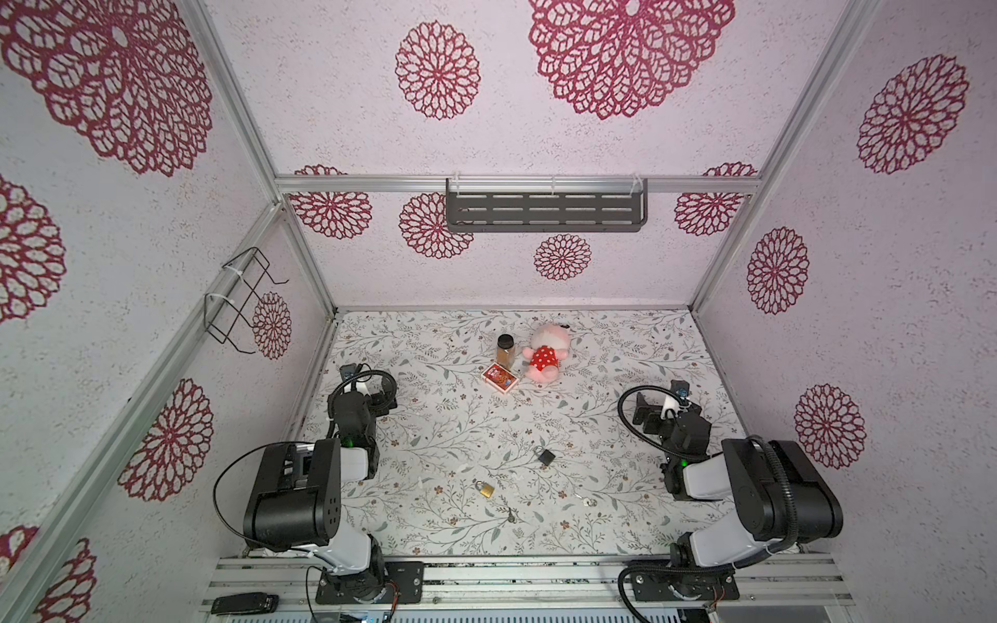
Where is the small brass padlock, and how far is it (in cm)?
(486, 489), 86.2 cm
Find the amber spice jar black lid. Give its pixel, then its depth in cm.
(505, 349), 102.2 cm
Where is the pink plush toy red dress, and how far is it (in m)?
(551, 344), 1.063 m
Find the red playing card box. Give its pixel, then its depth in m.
(498, 375), 1.051 m
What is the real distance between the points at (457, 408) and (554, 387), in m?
0.268
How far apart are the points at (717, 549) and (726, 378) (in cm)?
66.6
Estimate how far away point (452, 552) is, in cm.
79.2
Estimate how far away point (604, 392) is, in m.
1.042
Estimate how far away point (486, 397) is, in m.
1.033
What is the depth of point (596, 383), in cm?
106.2
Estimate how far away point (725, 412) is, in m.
1.003
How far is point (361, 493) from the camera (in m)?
0.865
